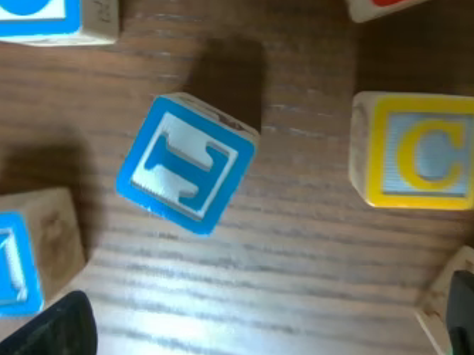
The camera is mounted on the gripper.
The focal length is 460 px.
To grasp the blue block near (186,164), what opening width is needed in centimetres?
3.0 cm.

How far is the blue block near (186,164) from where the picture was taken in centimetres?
12.4 cm.

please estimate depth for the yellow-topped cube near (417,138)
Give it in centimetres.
12.0 cm.

